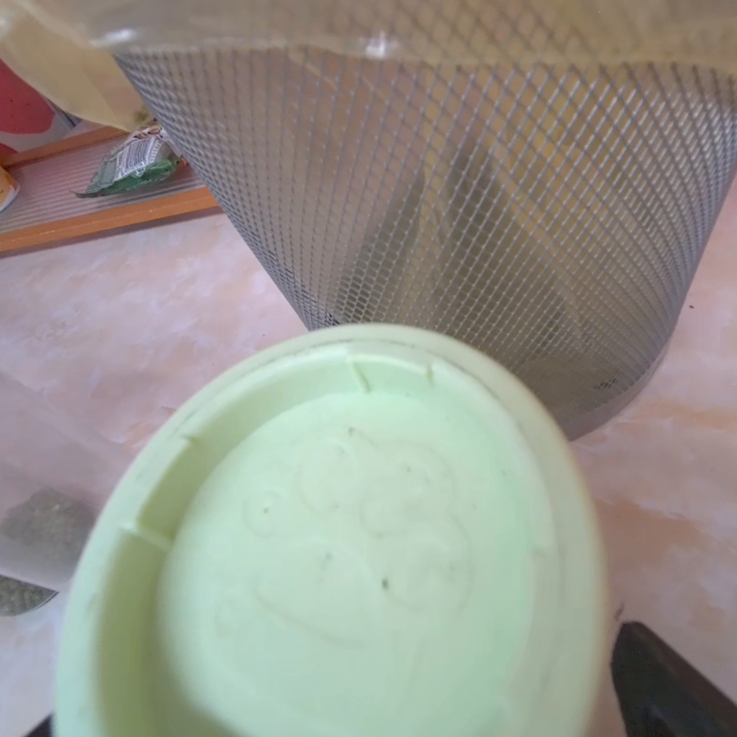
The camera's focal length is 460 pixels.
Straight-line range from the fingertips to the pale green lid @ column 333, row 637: 0.035 m.
